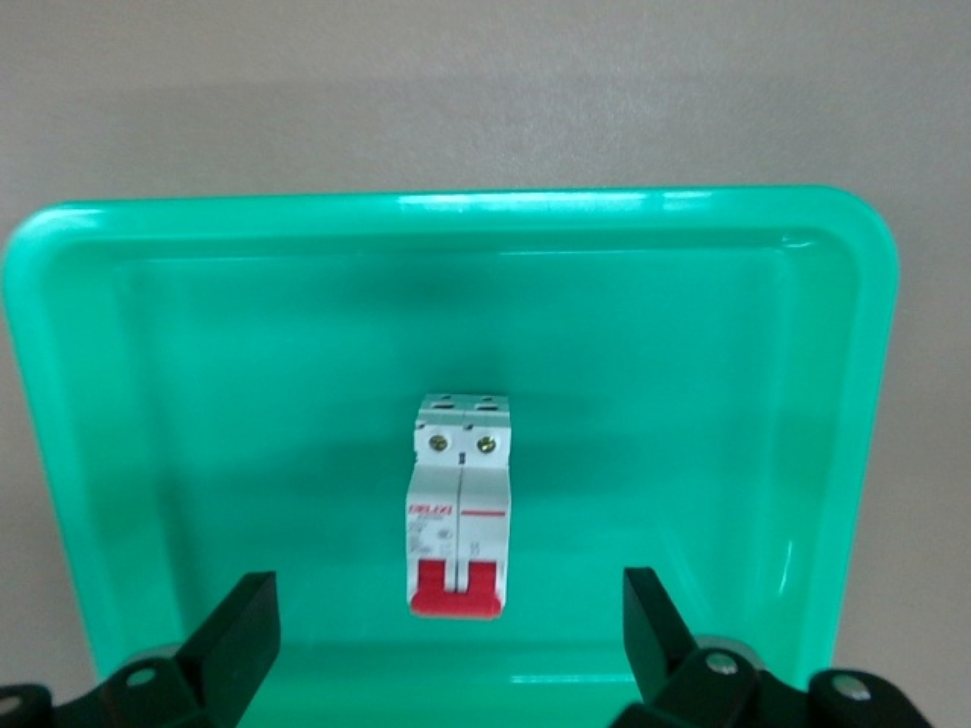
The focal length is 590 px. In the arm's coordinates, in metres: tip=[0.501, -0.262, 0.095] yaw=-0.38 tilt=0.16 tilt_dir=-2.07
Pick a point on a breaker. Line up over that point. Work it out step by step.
Breaker: pixel (457, 507)
Going straight down, the gripper lands at: (457, 515)
Gap right in the image ~ 0.000 m
Gap up in the image ~ 0.002 m
Image right, in the arm's axes = (cos(yaw), sin(yaw)) = (cos(-0.38), sin(-0.38)) = (0.929, -0.371)
Image up, in the arm's axes = (-sin(yaw), cos(yaw)) = (0.371, 0.929)
Move = gap right * image right + gap up * image up = 0.000 * (0.929, -0.371) + 0.002 * (0.371, 0.929) = (0.001, 0.002) m
Target = tip + move = (0.501, -0.262) + (0.001, 0.002) = (0.502, -0.260) m
Length of the move = sqrt(0.001**2 + 0.002**2) = 0.002 m
Lined up already (within 0.02 m)? 0.002 < 0.02, so yes
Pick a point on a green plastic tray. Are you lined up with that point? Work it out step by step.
Green plastic tray: pixel (231, 357)
Going straight down, the gripper lands at: (457, 515)
Gap right in the image ~ -0.100 m
Gap up in the image ~ 0.039 m
Image right, in the arm's axes = (cos(yaw), sin(yaw)) = (cos(-0.38), sin(-0.38)) = (0.929, -0.371)
Image up, in the arm's axes = (-sin(yaw), cos(yaw)) = (0.371, 0.929)
Move = gap right * image right + gap up * image up = -0.100 * (0.929, -0.371) + 0.039 * (0.371, 0.929) = (-0.078, 0.073) m
Target = tip + move = (0.501, -0.262) + (-0.078, 0.073) = (0.423, -0.189) m
Length of the move = sqrt((-0.078)**2 + 0.073**2) = 0.107 m
Lined up (within 0.02 m)? 0.107 >= 0.02, so no
